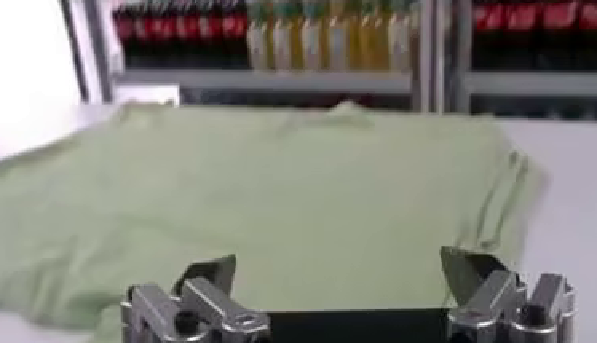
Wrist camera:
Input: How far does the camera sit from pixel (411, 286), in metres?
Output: 0.292
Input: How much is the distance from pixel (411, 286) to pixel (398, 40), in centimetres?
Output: 51.0
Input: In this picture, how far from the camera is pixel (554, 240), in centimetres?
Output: 30.8
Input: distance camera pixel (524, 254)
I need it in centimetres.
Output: 30.0
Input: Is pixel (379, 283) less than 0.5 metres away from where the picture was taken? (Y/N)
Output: Y
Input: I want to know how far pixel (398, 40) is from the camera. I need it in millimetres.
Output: 731
